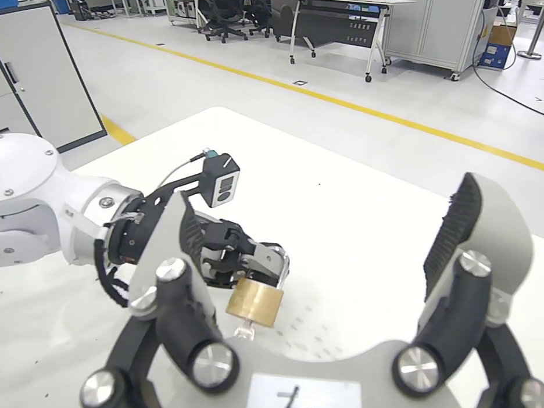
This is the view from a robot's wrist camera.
- grip width for the small gold-coloured lock: 4.3 centimeters.
- the small gold-coloured lock distance from lens: 23.8 centimeters.
